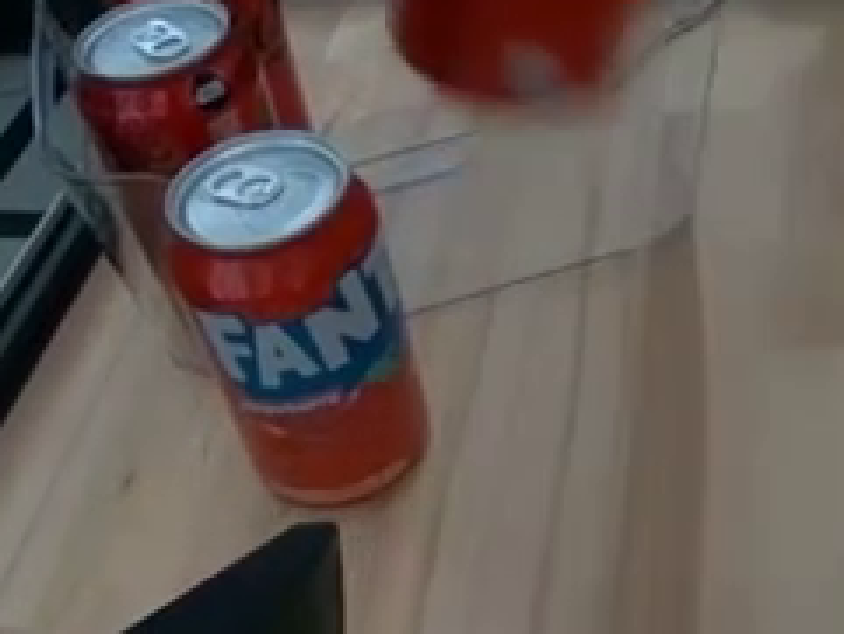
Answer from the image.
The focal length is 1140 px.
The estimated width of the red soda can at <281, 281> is 6 centimeters.
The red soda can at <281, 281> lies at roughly 32 centimeters from the camera.
